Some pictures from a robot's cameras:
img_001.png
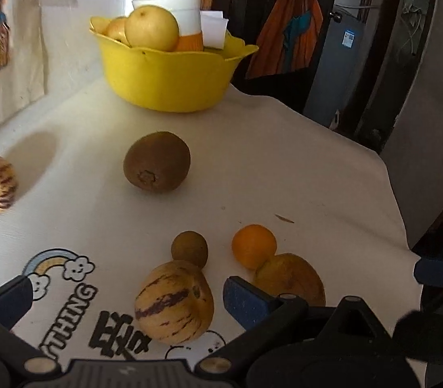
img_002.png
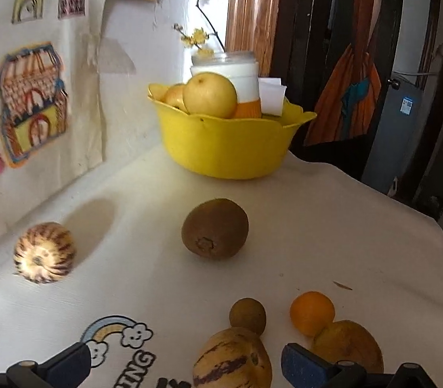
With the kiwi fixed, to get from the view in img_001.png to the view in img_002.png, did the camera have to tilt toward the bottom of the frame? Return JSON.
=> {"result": "no"}
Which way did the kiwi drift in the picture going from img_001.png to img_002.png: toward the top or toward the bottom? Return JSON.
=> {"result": "toward the bottom"}
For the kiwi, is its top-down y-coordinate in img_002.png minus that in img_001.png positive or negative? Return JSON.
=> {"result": "positive"}
